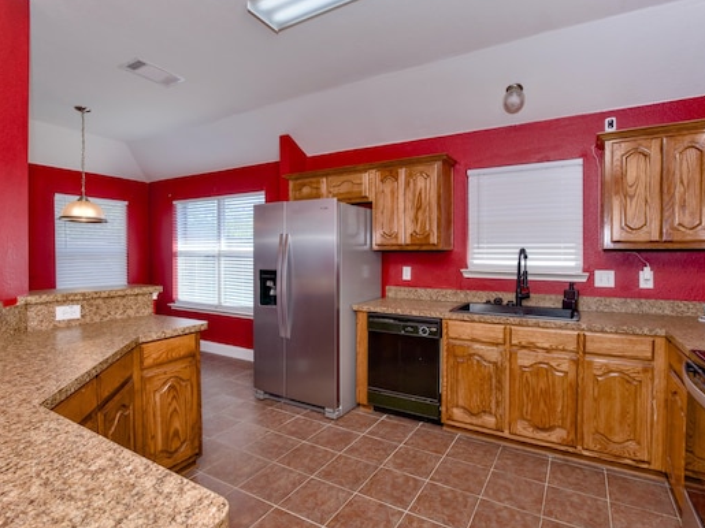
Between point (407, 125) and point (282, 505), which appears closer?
point (282, 505)

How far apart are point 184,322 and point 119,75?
7.22 feet

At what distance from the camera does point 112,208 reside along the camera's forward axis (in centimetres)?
542

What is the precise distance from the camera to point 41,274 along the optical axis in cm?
473

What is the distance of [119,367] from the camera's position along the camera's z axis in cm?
187

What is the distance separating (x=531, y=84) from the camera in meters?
2.82

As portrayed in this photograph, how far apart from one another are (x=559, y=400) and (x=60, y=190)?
571 cm

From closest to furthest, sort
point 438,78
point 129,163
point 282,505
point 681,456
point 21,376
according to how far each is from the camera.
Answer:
1. point 21,376
2. point 681,456
3. point 282,505
4. point 438,78
5. point 129,163

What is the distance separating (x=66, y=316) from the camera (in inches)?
90.2

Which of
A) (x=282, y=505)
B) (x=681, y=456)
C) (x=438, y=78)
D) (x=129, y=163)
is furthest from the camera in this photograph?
(x=129, y=163)

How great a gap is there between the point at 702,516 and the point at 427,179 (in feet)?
8.26

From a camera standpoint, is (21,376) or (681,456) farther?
(681,456)

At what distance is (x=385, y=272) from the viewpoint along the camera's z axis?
3823 mm

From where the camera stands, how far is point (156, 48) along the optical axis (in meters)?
2.73

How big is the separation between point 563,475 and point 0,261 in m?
3.32

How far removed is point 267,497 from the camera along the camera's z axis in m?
2.19

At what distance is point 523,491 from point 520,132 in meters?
2.58

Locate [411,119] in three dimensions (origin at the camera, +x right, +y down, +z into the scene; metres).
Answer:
(0.53, -1.30, 3.45)

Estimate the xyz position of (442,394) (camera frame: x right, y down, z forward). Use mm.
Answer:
(678, 971, 2913)

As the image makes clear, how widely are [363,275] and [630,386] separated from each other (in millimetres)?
2064

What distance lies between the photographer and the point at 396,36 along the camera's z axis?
2.52 m

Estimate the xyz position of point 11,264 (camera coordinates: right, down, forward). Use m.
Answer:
(-1.78, 0.00, 2.10)

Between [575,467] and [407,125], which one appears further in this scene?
[407,125]
